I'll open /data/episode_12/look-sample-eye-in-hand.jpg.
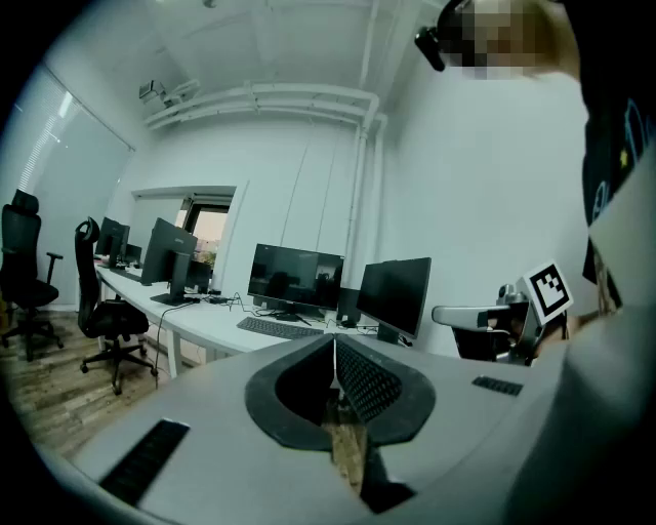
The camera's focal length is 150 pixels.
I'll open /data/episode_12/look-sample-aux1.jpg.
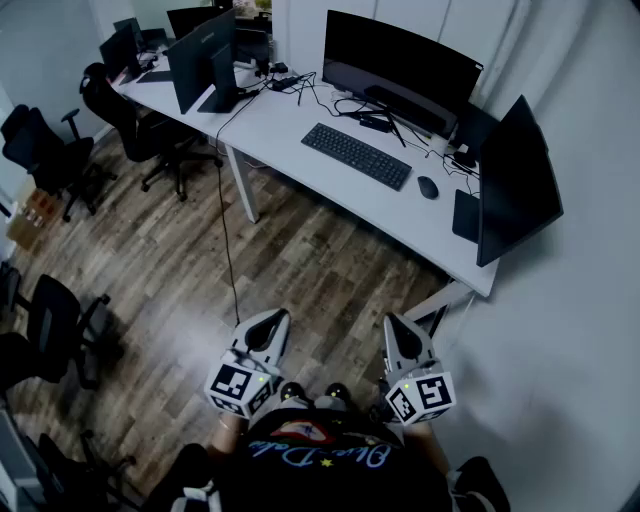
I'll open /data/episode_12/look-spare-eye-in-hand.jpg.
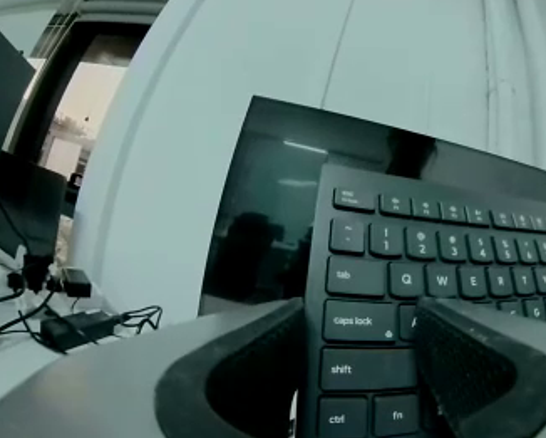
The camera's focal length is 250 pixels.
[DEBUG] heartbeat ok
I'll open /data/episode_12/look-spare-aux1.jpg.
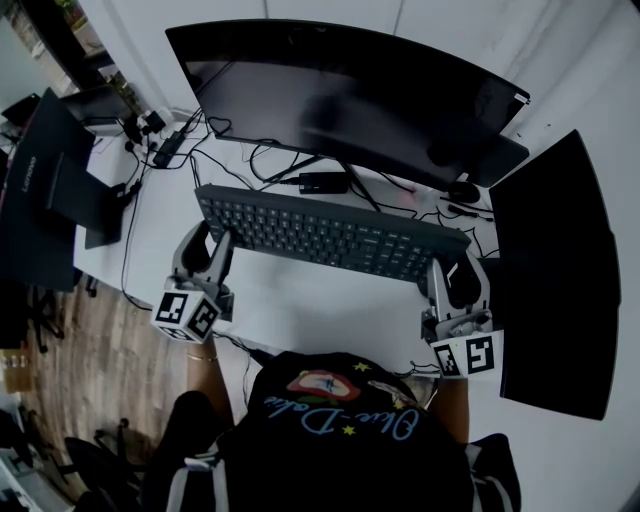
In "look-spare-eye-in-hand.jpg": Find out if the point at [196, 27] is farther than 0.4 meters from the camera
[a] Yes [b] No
[a] Yes

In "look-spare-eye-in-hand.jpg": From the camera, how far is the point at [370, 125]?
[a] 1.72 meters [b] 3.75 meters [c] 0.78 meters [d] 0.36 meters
[d] 0.36 meters

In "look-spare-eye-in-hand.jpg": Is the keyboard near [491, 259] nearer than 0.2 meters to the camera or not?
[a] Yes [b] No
[a] Yes

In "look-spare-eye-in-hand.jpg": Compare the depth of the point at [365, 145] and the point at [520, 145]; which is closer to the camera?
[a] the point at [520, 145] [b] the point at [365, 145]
[b] the point at [365, 145]

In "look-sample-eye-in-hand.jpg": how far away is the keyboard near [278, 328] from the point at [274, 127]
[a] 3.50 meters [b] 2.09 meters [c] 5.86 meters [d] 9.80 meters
[b] 2.09 meters

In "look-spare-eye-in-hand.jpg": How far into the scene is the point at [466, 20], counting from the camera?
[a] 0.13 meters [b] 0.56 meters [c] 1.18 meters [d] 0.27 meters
[b] 0.56 meters

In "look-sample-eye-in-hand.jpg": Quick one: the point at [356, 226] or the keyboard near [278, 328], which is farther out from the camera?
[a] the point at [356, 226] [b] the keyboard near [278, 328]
[a] the point at [356, 226]

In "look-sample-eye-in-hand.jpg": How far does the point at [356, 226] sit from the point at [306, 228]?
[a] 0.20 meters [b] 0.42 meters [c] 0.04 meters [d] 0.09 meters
[b] 0.42 meters

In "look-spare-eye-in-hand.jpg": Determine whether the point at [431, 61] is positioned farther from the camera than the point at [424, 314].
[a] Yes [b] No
[a] Yes

